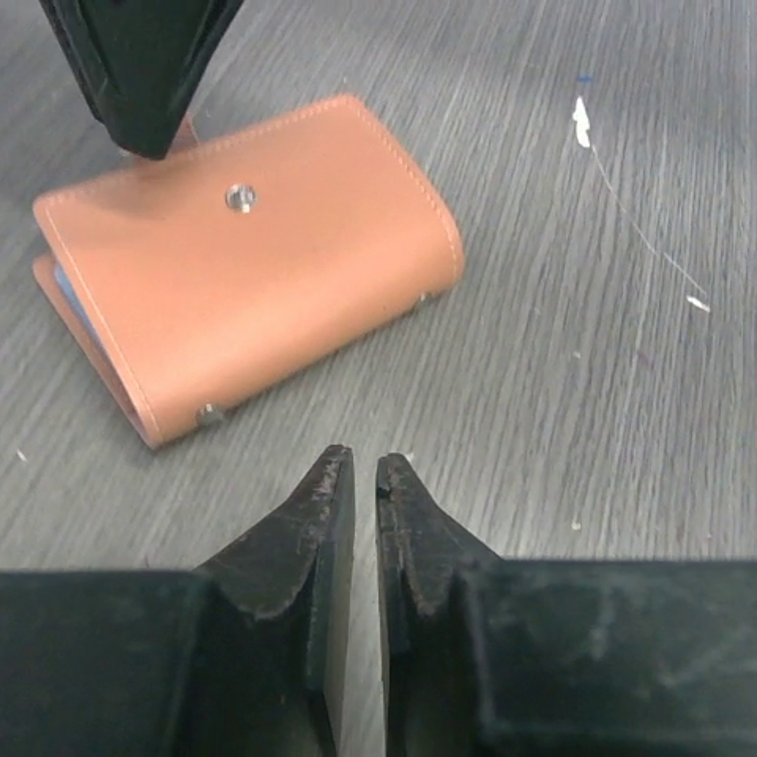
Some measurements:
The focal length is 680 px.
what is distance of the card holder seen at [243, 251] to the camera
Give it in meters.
0.188 m

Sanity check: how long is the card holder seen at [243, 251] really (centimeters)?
11.1 cm

